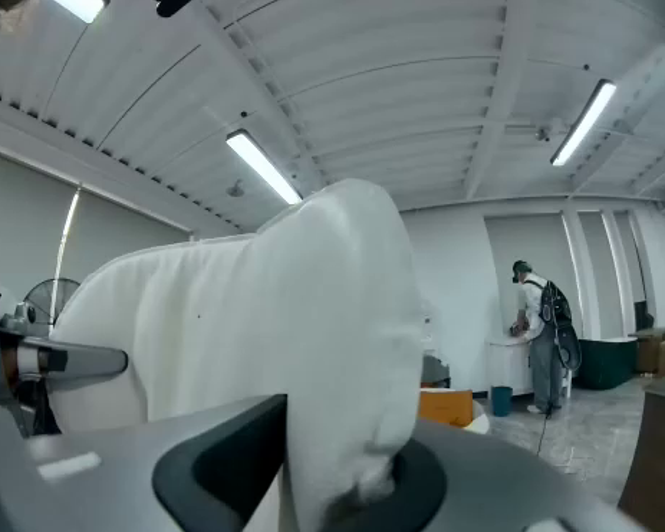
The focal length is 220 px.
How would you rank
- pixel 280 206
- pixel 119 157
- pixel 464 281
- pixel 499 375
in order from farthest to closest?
1. pixel 280 206
2. pixel 464 281
3. pixel 499 375
4. pixel 119 157

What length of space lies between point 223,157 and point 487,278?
3571 mm

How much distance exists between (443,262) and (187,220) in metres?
3.672

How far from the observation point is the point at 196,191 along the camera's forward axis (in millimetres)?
2603

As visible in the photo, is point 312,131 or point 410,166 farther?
point 410,166

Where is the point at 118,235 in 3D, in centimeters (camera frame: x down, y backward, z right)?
(-45.0, -185.8, -249.4)

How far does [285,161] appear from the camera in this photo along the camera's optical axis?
2.327m

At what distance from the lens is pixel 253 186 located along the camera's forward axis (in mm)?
2699

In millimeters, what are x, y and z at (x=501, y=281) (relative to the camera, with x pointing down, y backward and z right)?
(149, -2624, 2317)

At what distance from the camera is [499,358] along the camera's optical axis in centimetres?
211.8

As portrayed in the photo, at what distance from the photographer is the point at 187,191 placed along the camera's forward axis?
257.0 cm

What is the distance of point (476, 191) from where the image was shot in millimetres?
2822

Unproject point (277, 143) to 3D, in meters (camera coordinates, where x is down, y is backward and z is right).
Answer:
(-1.266, -2.047, -0.524)

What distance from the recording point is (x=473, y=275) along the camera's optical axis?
2.730 meters

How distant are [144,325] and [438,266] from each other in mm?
3192

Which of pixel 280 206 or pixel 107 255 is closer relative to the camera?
pixel 107 255

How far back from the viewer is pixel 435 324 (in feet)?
8.709

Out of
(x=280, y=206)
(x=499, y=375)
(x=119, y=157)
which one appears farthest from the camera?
(x=280, y=206)

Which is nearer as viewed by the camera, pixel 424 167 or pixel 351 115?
pixel 351 115

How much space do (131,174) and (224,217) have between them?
1628 mm

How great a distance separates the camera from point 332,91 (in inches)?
61.14

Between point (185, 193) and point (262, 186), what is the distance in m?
1.105

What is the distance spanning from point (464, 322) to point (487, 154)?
1.994m
